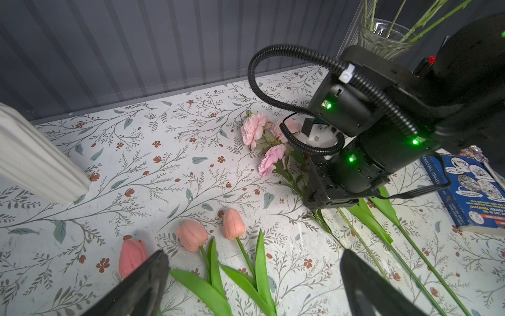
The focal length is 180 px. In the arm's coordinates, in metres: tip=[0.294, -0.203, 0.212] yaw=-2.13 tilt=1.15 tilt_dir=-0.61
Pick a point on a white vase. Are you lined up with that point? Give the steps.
White vase: pixel (60, 184)
Spot straight below the gripper: (239, 290)
Offset right in the image ≈ -0.273 m
Offset up in the image ≈ 0.117 m
Image right, in the arm's axes = (cos(yaw), sin(yaw)) = (cos(-2.13), sin(-2.13)) = (-0.531, -0.848)
Image up, in the arm's axes = (-sin(yaw), cos(yaw)) = (0.848, -0.531)
Move = offset right × image right + offset up × image up = -0.273 × (-0.531, -0.848) + 0.117 × (0.848, -0.531) = (0.244, 0.169) m
Goal = tip + move = (0.294, -0.203) + (0.244, 0.169) = (0.538, -0.034) m
Length of the move = √(0.244² + 0.169²) = 0.297 m
Lined up (within 0.02 m)? 0.297 ≥ 0.02, so no
